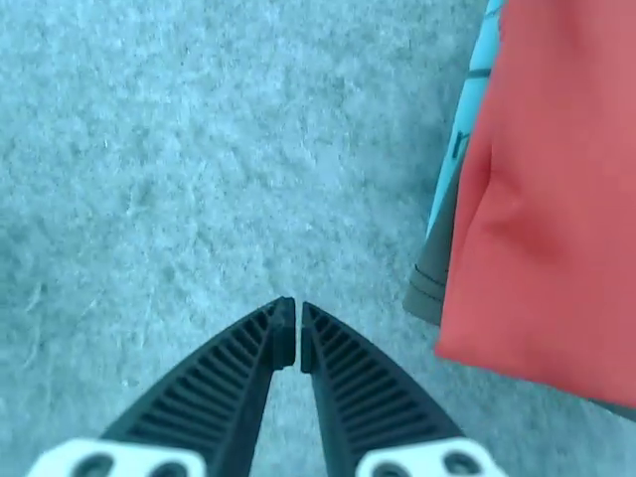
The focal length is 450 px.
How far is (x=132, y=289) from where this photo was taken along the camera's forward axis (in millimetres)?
241

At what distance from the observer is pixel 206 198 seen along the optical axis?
0.780 ft

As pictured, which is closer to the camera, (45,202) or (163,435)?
(163,435)

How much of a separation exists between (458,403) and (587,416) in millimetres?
63

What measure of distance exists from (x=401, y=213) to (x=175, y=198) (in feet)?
0.394

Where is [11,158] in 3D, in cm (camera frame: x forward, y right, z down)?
(24.6, -17.4, -4.4)

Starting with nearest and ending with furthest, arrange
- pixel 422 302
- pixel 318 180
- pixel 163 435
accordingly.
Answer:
pixel 163 435 → pixel 422 302 → pixel 318 180

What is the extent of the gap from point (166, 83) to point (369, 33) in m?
0.110

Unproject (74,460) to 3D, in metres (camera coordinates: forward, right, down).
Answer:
(0.070, -0.040, 0.035)

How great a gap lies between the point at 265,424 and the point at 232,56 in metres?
0.195

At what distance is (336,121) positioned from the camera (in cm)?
23.3

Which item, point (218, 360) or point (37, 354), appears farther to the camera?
point (37, 354)

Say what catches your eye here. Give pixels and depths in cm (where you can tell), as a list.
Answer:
- light blue shirt (467, 108): 19.6 cm
- red shirt (556, 200)

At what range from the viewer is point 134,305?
0.790 feet

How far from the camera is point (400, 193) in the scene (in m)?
0.230

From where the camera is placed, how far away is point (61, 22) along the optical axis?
0.797ft

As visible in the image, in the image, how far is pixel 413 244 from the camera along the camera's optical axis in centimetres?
23.0

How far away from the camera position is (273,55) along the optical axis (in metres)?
0.235
